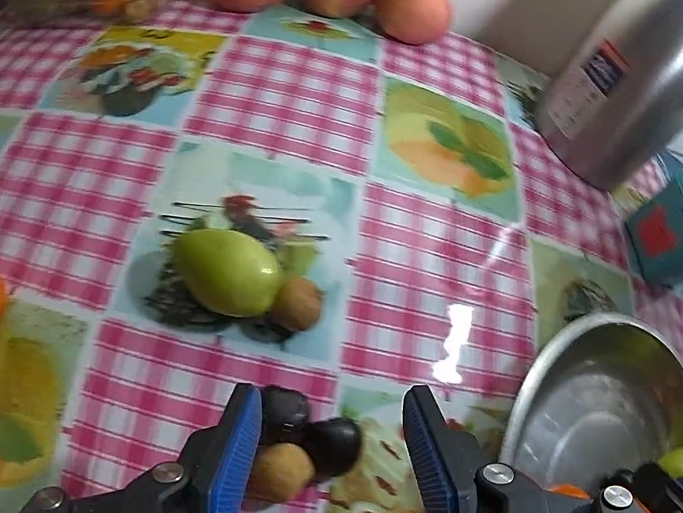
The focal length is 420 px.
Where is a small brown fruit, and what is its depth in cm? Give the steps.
Pixel: (299, 301)
Endpoints: (286, 329), (311, 280)
Apparent size = √((311 - 286)² + (329 - 280)²) = 55 px
Physical size ≈ 2.6 cm
Depth = focal length · physical size / apparent size = 420 · 2.6 / 55 = 19.9 cm
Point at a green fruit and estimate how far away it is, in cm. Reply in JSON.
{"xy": [225, 267], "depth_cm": 18.0}
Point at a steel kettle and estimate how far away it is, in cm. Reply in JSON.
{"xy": [652, 63], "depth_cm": 21.4}
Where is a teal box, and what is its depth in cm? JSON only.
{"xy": [678, 240], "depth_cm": 25.2}
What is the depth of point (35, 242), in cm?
19.4
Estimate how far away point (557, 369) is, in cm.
21.7
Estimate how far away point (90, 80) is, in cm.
24.3
